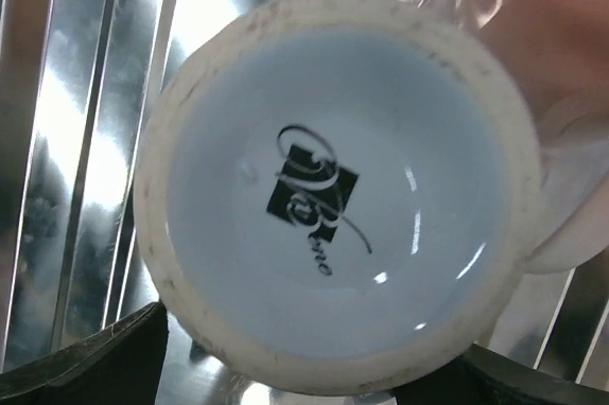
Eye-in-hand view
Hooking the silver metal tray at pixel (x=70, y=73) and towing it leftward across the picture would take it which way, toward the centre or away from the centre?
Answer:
Away from the centre
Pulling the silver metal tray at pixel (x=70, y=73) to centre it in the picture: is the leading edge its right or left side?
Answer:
Right
